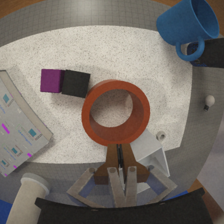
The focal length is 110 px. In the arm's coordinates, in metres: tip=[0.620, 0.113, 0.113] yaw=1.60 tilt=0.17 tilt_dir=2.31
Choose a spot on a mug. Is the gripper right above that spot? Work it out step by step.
Mug: pixel (188, 25)
Going straight down, the gripper lands at: (107, 116)
Error right in the picture ≈ 0.105 m
Error up in the picture ≈ 0.150 m
Picture right, in the arm's axes = (cos(yaw), sin(yaw)) = (cos(1.60), sin(1.60)) = (-0.029, 1.000)
Picture up, in the arm's axes = (-sin(yaw), cos(yaw)) = (-1.000, -0.029)
Move = error right × picture right + error up × picture up = 0.105 × (-0.029, 1.000) + 0.150 × (-1.000, -0.029) = (-0.153, 0.101) m
Target = tip + move = (0.620, 0.113) + (-0.153, 0.101) = (0.467, 0.214) m
Length of the move = √((-0.153)² + 0.101²) = 0.183 m
Lined up (within 0.02 m)? 0.183 ≥ 0.02, so no
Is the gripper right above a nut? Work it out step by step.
Nut: pixel (162, 136)
Going straight down, the gripper lands at: (107, 116)
Error right in the picture ≈ 0.121 m
Error up in the picture ≈ -0.057 m
Picture right, in the arm's axes = (cos(yaw), sin(yaw)) = (cos(1.60), sin(1.60)) = (-0.029, 1.000)
Picture up, in the arm's axes = (-sin(yaw), cos(yaw)) = (-1.000, -0.029)
Move = error right × picture right + error up × picture up = 0.121 × (-0.029, 1.000) + (-0.057) × (-1.000, -0.029) = (0.053, 0.123) m
Target = tip + move = (0.620, 0.113) + (0.053, 0.123) = (0.673, 0.236) m
Length of the move = √(0.053² + 0.123²) = 0.134 m
Lined up (within 0.02 m)? 0.134 ≥ 0.02, so no
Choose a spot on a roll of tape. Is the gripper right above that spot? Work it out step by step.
Roll of tape: pixel (125, 128)
Going straight down, the gripper lands at: (107, 116)
Error right in the picture ≈ 0.029 m
Error up in the picture ≈ -0.017 m
Picture right, in the arm's axes = (cos(yaw), sin(yaw)) = (cos(1.60), sin(1.60)) = (-0.029, 1.000)
Picture up, in the arm's axes = (-sin(yaw), cos(yaw)) = (-1.000, -0.029)
Move = error right × picture right + error up × picture up = 0.029 × (-0.029, 1.000) + (-0.017) × (-1.000, -0.029) = (0.016, 0.029) m
Target = tip + move = (0.620, 0.113) + (0.016, 0.029) = (0.636, 0.142) m
Length of the move = √(0.016² + 0.029²) = 0.033 m
Lined up (within 0.02 m)? 0.033 ≥ 0.02, so no
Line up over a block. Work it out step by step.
Block: pixel (76, 83)
Going straight down, the gripper lands at: (107, 116)
Error right in the picture ≈ -0.044 m
Error up in the picture ≈ 0.061 m
Picture right, in the arm's axes = (cos(yaw), sin(yaw)) = (cos(1.60), sin(1.60)) = (-0.029, 1.000)
Picture up, in the arm's axes = (-sin(yaw), cos(yaw)) = (-1.000, -0.029)
Move = error right × picture right + error up × picture up = -0.044 × (-0.029, 1.000) + 0.061 × (-1.000, -0.029) = (-0.060, -0.046) m
Target = tip + move = (0.620, 0.113) + (-0.060, -0.046) = (0.560, 0.067) m
Length of the move = √((-0.060)² + (-0.046)²) = 0.076 m
Lined up before moving (within 0.02 m)? 0.076 ≥ 0.02, so no
